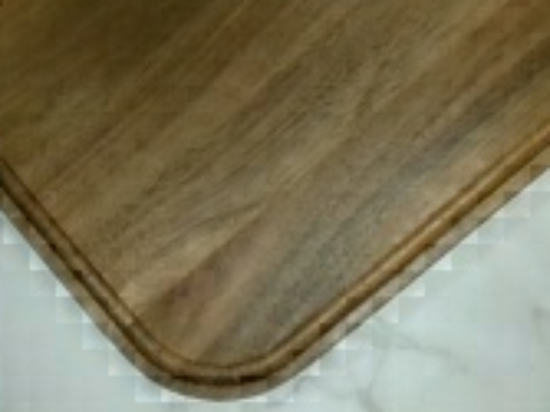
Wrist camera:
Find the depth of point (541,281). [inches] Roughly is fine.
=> 18
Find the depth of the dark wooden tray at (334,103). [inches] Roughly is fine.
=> 18
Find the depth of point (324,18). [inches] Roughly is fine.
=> 18
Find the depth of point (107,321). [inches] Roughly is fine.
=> 18
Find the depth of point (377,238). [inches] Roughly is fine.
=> 18
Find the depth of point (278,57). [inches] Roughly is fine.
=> 18
